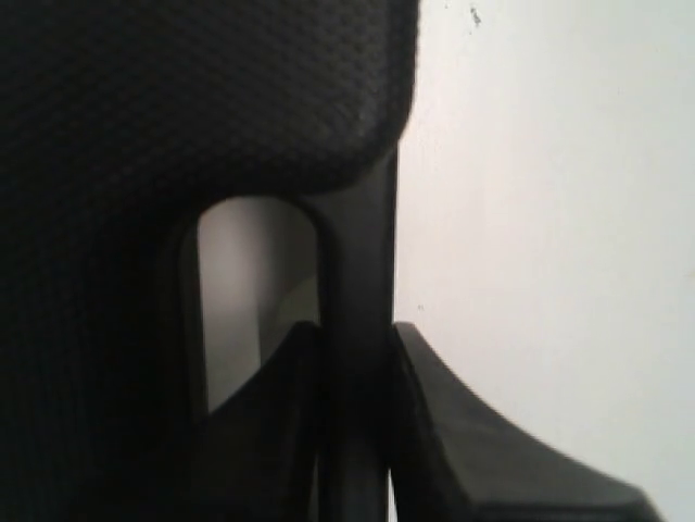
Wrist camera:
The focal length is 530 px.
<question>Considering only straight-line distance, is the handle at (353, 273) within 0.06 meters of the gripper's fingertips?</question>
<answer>yes</answer>
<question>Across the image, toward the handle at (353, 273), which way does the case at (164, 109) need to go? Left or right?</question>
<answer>right</answer>
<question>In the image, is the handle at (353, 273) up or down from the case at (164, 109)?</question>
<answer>down</answer>
